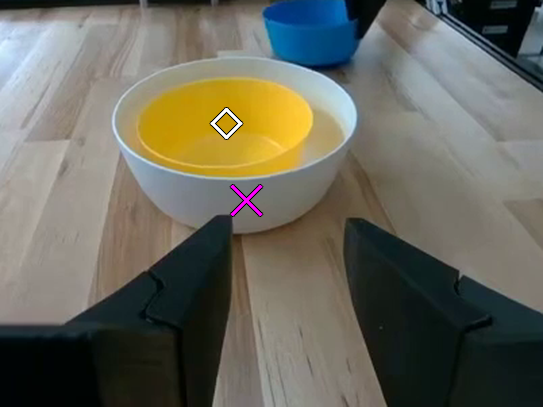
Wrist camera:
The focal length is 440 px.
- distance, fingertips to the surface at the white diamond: 10 inches
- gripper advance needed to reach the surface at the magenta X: 5 inches
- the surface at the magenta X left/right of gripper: Left
